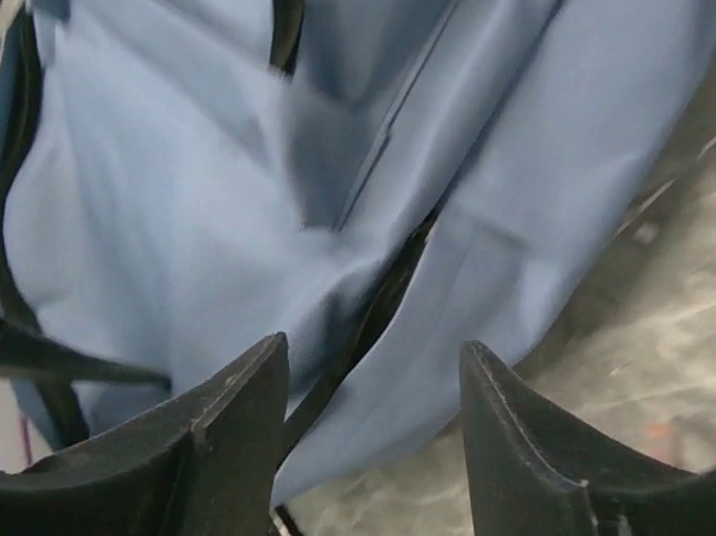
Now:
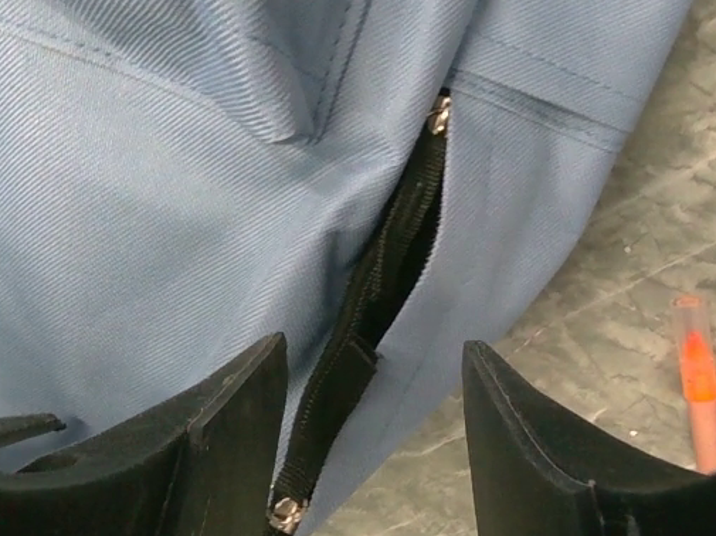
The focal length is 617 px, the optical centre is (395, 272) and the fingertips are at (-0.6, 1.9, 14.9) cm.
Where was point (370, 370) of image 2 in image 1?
[334, 395]
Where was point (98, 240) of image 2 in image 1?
[207, 265]
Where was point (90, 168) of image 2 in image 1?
[211, 219]
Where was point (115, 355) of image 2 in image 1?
[200, 345]
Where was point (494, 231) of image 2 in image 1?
[453, 320]
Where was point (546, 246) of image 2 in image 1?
[502, 342]
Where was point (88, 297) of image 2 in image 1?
[194, 301]
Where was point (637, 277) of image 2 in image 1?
[619, 398]
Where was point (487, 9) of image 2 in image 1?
[473, 165]
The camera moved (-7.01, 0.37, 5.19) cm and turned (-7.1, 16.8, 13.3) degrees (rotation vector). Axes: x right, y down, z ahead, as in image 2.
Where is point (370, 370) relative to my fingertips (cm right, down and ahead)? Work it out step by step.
In image 1: (334, 395)
Lens distortion: small
Corrected for the turn = (334, 395) rotated by (7.1, -16.8, -13.3) degrees = (168, 356)
Parallax in x = 168 - 370 = -202 px
Pixels from centre = 168 - 395 = -227 px
Depth = (focal length × move right - pixels from centre × move ahead) / parallax = (617 × (-7.01) - (-227) × 5.19) / (-202) = (-4325.17 - (-1178.13)) / (-202) = -3147.04 / (-202) = 15.6 cm
Right of the camera = (x - centre x) × depth / focal length = (370 - 395) × 15.6 / 617 = -0.6 cm
Down from the camera = (y - centre y) × depth / focal length = (370 - 272) × 15.6 / 617 = 2.5 cm
From the fingertips = (right, down, depth) - fingertips = (-0.6, 2.5, 15.6) - (-0.6, 1.9, 14.9) = (0.0, 0.6, 0.7) cm
Between the fingers? yes
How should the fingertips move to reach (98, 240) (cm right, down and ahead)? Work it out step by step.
In image 1: (207, 265)
Lens distortion: small
Corrected for the turn = (207, 265) rotated by (7.1, -16.8, -13.3) degrees = (-23, 255)
Parallax in x = -23 - 98 = -121 px
Pixels from centre = -23 - 395 = -418 px
Depth = (focal length × move right - pixels from centre × move ahead) / parallax = (617 × (-7.01) - (-418) × 5.19) / (-121) = (-4325.17 - (-2169.42)) / (-121) = -2155.75 / (-121) = 17.8 cm
Right of the camera = (x - centre x) × depth / focal length = (98 - 395) × 17.8 / 617 = -8.6 cm
Down from the camera = (y - centre y) × depth / focal length = (240 - 272) × 17.8 / 617 = -0.9 cm
From the fingertips = (right, down, depth) - fingertips = (-8.6, -0.9, 17.8) - (-0.6, 1.9, 14.9) = (-8.0, -2.8, 2.9) cm
Between the fingers? no
